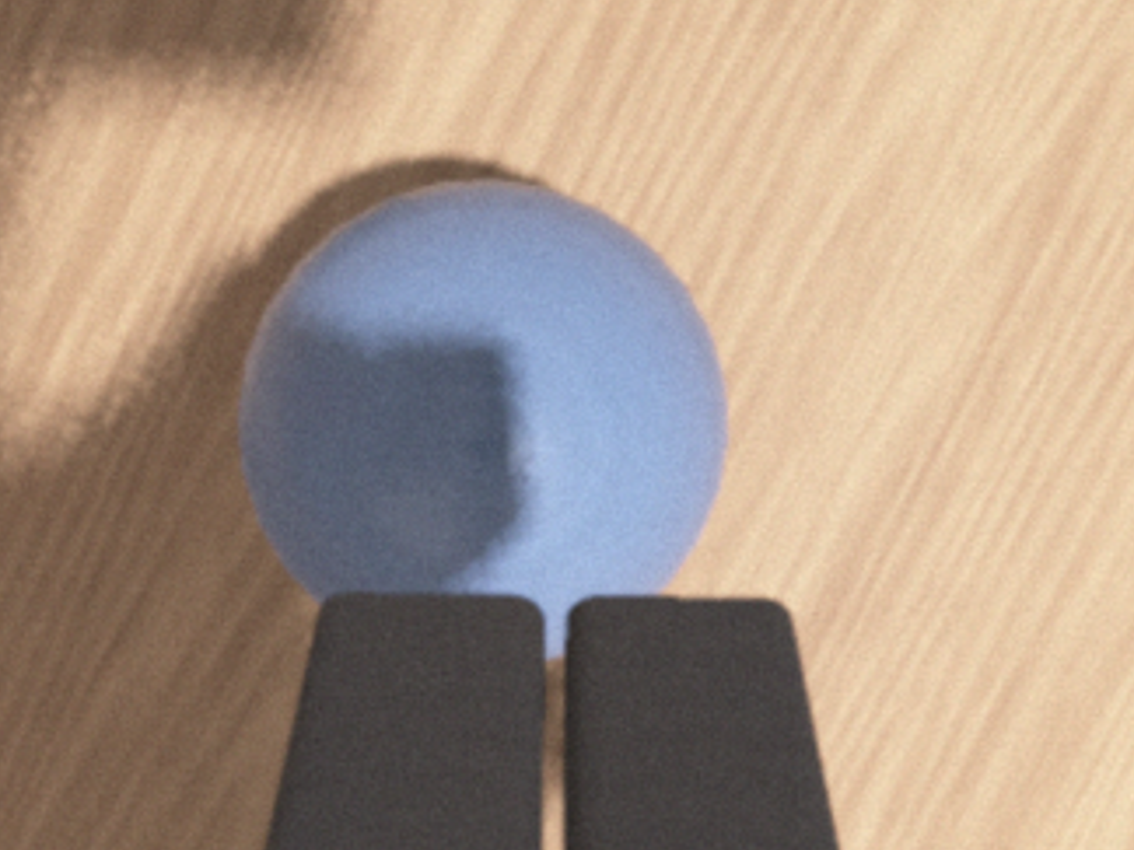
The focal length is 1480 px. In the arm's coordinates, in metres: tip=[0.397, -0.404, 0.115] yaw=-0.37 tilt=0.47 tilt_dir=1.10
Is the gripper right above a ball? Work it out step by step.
Ball: at (484, 404)
Going straight down, the gripper lands at: (522, 539)
Gap right in the picture ~ -0.004 m
Gap up in the picture ~ 0.012 m
Picture right, in the arm's axes = (cos(yaw), sin(yaw)) = (cos(-0.37), sin(-0.37)) = (0.932, -0.362)
Picture up, in the arm's axes = (-sin(yaw), cos(yaw)) = (0.362, 0.932)
Move = gap right * picture right + gap up * picture up = -0.004 * (0.932, -0.362) + 0.012 * (0.362, 0.932) = (0.001, 0.013) m
New position = tip + move = (0.397, -0.404) + (0.001, 0.013) = (0.398, -0.391) m
Length of the move = sqrt(0.001**2 + 0.013**2) = 0.013 m
Lined up (within 0.02 m)? 0.013 < 0.02, so yes
